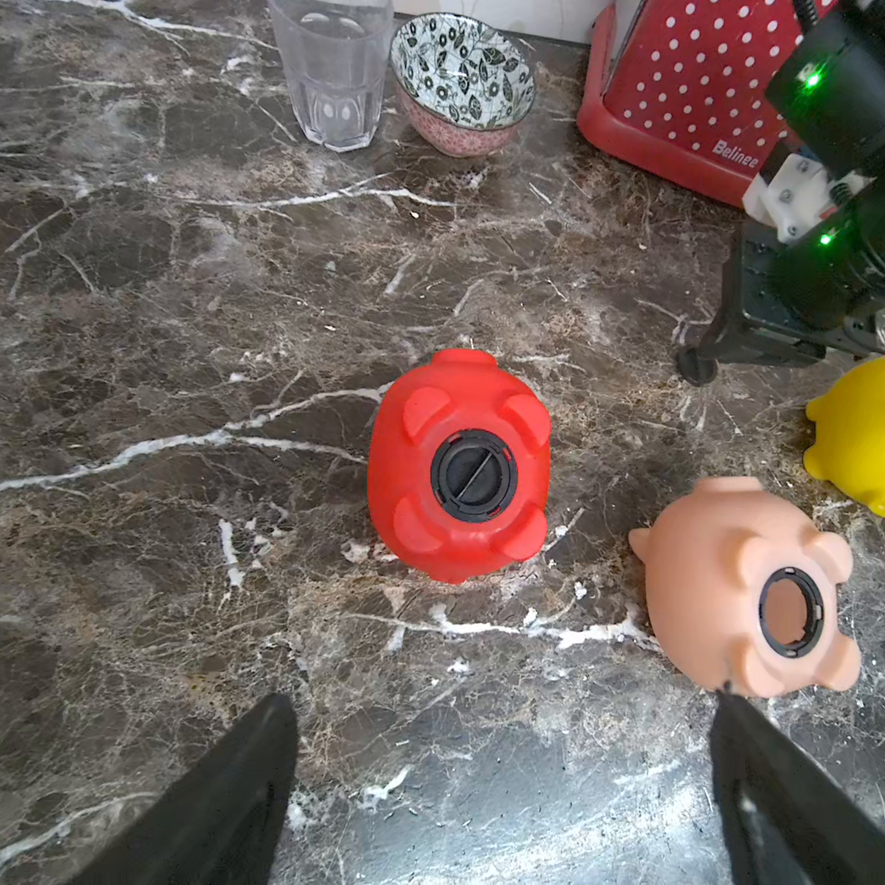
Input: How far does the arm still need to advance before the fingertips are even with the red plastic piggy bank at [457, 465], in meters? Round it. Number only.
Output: 0.15
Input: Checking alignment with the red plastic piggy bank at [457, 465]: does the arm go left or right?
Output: left
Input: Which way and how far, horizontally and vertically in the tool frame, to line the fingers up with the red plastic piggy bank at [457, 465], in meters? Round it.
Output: 0.02 left, 0.03 down
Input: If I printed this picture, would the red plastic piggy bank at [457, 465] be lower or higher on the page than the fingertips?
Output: higher
